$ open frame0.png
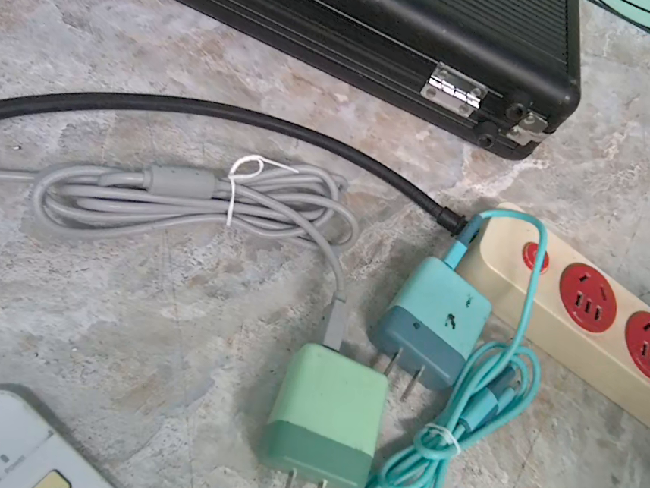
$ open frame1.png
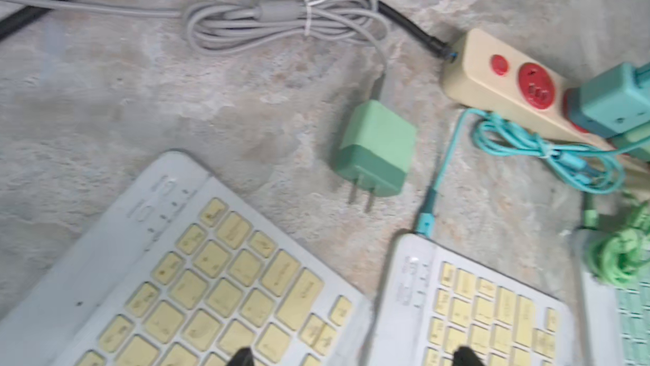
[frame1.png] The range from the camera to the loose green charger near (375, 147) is 214 mm.
